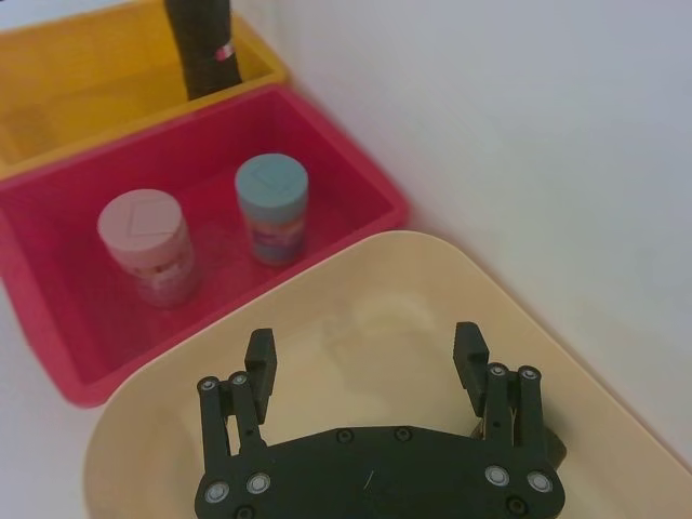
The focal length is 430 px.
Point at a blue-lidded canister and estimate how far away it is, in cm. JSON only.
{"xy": [273, 178], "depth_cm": 28.9}
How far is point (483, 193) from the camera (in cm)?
26.2
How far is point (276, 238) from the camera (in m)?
0.31
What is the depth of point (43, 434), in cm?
27.0
